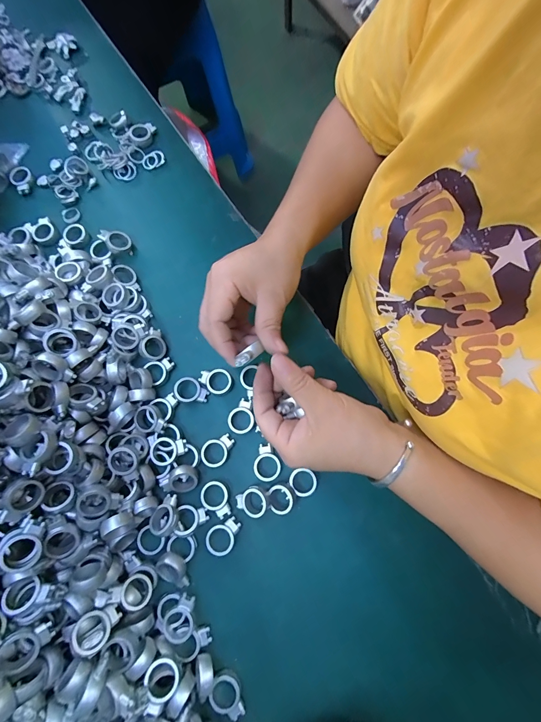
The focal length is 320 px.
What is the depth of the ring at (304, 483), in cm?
30.0
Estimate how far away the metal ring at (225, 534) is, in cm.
29.3
